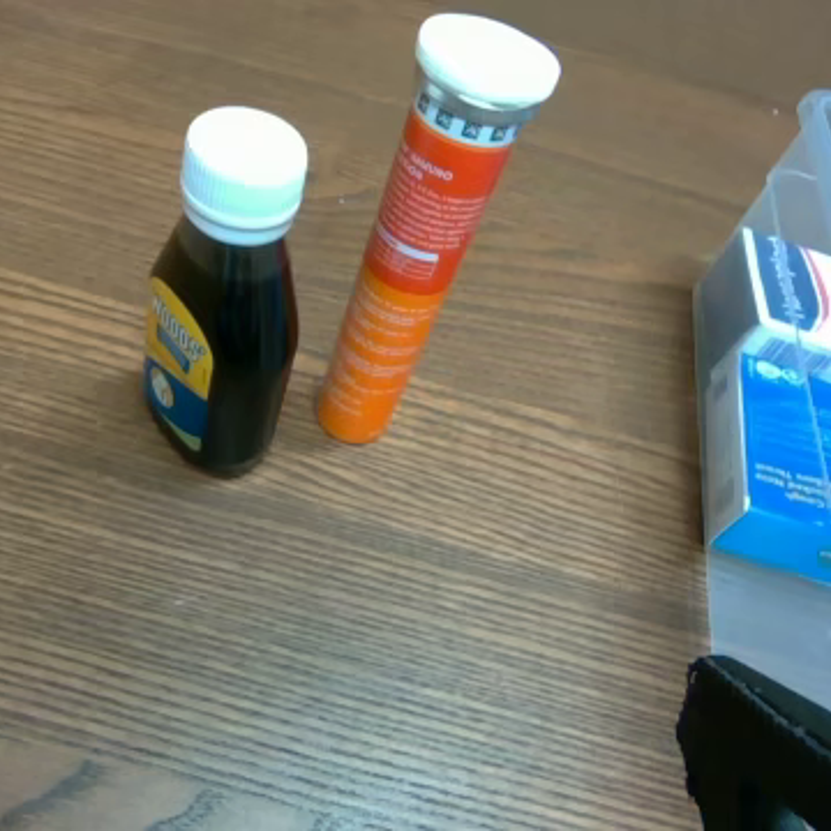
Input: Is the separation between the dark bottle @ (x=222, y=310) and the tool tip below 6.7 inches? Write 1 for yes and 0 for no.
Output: 1
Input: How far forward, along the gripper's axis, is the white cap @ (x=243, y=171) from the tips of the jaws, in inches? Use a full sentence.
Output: The white cap @ (x=243, y=171) lies ahead of the gripper tips, along the gripper axis, by 4.3 inches.
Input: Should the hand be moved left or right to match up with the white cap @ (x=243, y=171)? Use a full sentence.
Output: From the hand's current position, the white cap @ (x=243, y=171) is to the left.
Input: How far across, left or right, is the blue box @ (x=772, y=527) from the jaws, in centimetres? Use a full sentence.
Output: The arm's lateral step to align the jaws with the blue box @ (x=772, y=527) is 15.3 centimetres to the right.
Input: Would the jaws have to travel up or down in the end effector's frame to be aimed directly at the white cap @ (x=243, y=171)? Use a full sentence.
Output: In the gripper's frame, pointing straight at the white cap @ (x=243, y=171) requires the gripper to move up.
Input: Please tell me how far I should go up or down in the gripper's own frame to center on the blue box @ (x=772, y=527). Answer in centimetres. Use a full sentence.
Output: In the gripper's own frame, the vertical correction needed to align with the blue box @ (x=772, y=527) is 7.2 centimetres down.
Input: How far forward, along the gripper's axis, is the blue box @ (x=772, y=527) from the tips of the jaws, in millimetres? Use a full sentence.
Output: The remaining forward travel before the fingers are even with the blue box @ (x=772, y=527) is 140 millimetres.
